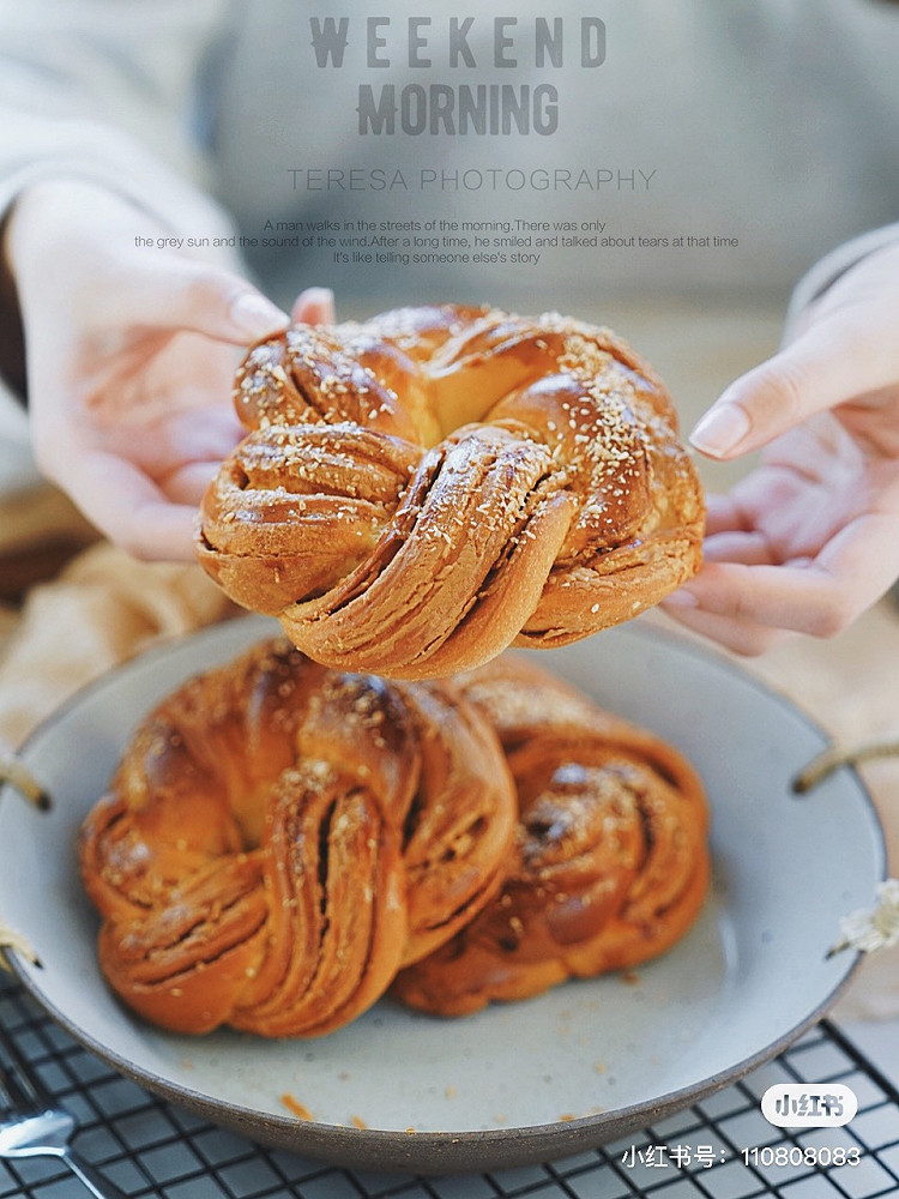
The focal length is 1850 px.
**Question:** 2 inches wide hole, the bread wreath in hand at <450, 488> pass or not
True or false?
**Answer:** False

